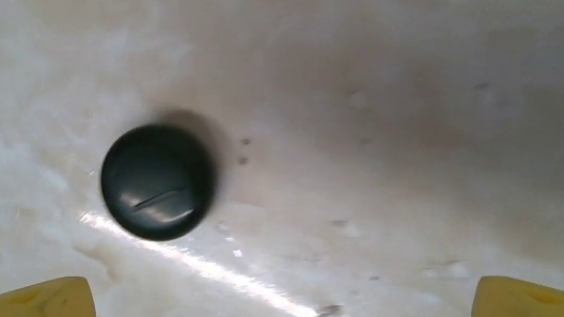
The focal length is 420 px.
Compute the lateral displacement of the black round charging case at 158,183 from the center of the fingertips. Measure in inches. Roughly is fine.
2 in to the left
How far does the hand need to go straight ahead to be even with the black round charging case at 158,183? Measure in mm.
about 76 mm
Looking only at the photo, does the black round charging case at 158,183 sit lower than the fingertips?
no
